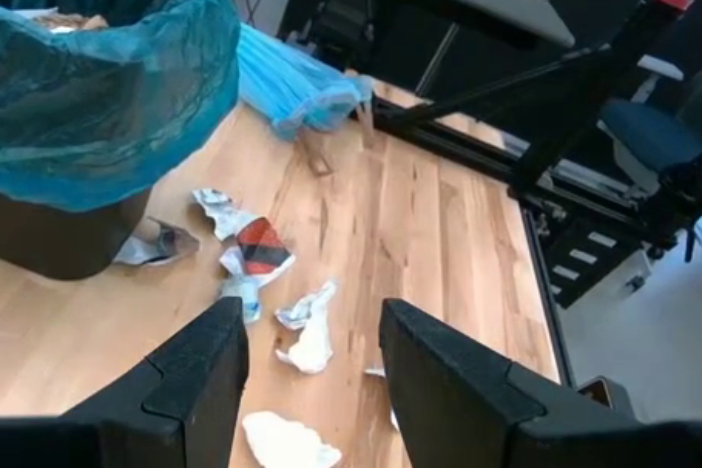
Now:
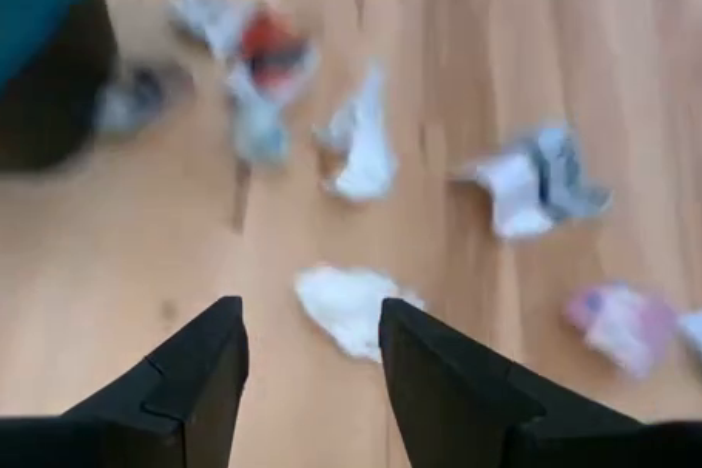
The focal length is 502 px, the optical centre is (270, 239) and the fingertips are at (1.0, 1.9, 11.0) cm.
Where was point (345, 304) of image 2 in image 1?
[281, 445]
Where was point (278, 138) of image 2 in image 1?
[255, 307]
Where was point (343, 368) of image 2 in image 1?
out of view
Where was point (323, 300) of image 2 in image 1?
[265, 438]
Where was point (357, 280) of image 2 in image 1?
[294, 426]
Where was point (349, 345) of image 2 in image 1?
out of view
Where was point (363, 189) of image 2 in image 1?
[307, 361]
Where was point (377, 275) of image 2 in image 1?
[308, 429]
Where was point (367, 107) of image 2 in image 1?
[319, 305]
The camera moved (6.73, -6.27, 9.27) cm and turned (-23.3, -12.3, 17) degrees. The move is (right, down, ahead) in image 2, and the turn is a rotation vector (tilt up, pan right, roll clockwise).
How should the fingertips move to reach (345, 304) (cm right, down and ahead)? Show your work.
In image 1: (281, 445)
Lens distortion: small
Without the rotation = (281, 445) rotated by (23.3, 12.3, -17) degrees = (415, 208)
Disparity in y = 208 - 304 = -96 px
Pixels from centre = 208 - 239 = -31 px
Depth = (focal length * move down - pixels from centre * move ahead) / disparity = (502 * (-6.27) - (-31) * 9.27) / (-96) = (-3147.54 - (-287.37)) / (-96) = -2860.17 / (-96) = 29.8 cm
Right of the camera = (x - centre x) * depth / focal length = (345 - 270) * 29.8 / 502 = 4.5 cm
Down from the camera = (y - centre y) * depth / focal length = (304 - 239) * 29.8 / 502 = 3.9 cm
Offset = (right, down, depth) - fingertips = (4.5, 3.9, 29.8) - (1.0, 1.9, 11.0) = (3.5, 2.0, 18.8) cm
If I closed now, would that point be between the fingertips? no
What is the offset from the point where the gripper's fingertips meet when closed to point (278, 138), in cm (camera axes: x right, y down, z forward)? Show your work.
In image 1: (255, 307)
Lens distortion: small
Without the rotation = (255, 307) rotated by (23.3, 12.3, -17) degrees = (355, 85)
Disparity in x = 355 - 278 = 77 px
Pixels from centre = 355 - 270 = 85 px
Depth = (focal length * move right - pixels from centre * move ahead) / disparity = (502 * 6.73 - 85 * 9.27) / 77 = (3378.46 - 787.95) / 77 = 2590.51 / 77 = 33.6 cm
Right of the camera = (x - centre x) * depth / focal length = (278 - 270) * 33.6 / 502 = 0.5 cm
Down from the camera = (y - centre y) * depth / focal length = (138 - 239) * 33.6 / 502 = -6.8 cm
Offset = (right, down, depth) - fingertips = (0.5, -6.8, 33.6) - (1.0, 1.9, 11.0) = (-0.5, -8.7, 22.6) cm
If I closed now, would that point be between the fingertips? no
